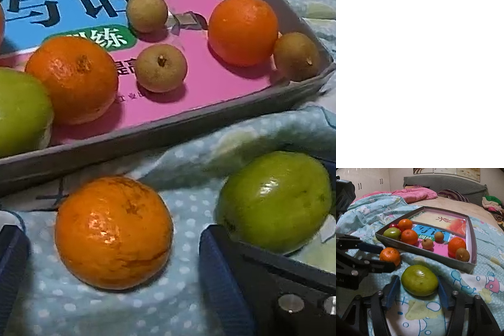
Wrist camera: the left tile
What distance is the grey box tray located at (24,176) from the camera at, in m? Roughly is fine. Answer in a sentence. The estimated depth of the grey box tray located at (24,176) from the camera is 0.12 m.
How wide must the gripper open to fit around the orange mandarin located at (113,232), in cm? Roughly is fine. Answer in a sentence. Measured across, the orange mandarin located at (113,232) comes to 4 cm.
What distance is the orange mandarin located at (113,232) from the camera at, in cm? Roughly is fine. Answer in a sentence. The estimated depth of the orange mandarin located at (113,232) from the camera is 11 cm.
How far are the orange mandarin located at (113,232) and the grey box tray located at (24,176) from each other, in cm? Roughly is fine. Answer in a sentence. The 3D distance between the orange mandarin located at (113,232) and the grey box tray located at (24,176) comes to 3 cm.
